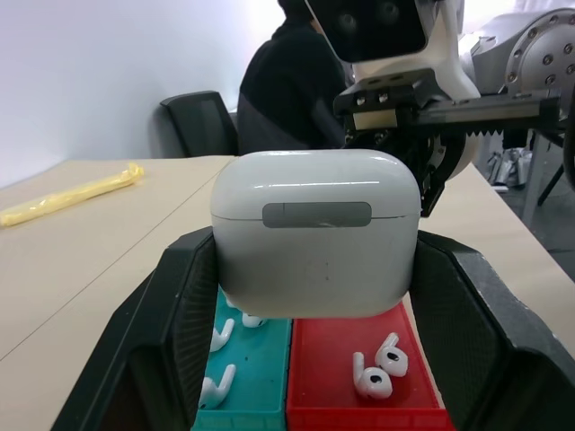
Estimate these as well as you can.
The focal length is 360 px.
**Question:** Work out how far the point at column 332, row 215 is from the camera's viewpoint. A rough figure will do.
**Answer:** About 8 cm from the camera.

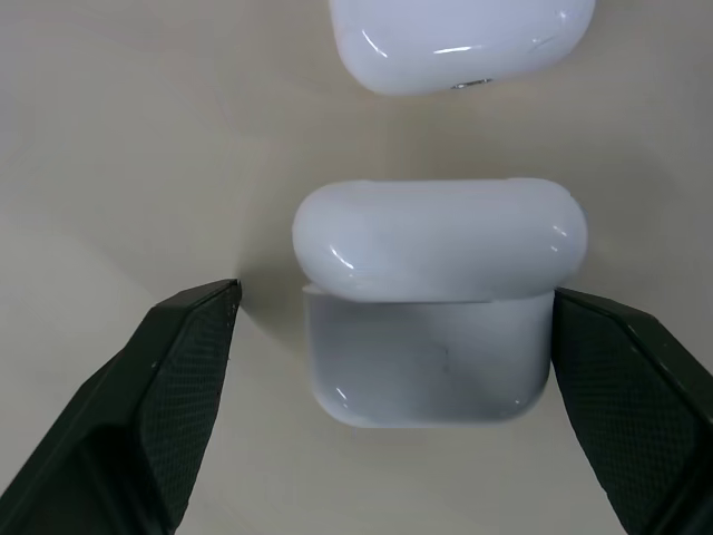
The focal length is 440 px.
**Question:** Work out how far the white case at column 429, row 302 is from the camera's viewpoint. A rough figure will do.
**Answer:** About 8 cm from the camera.

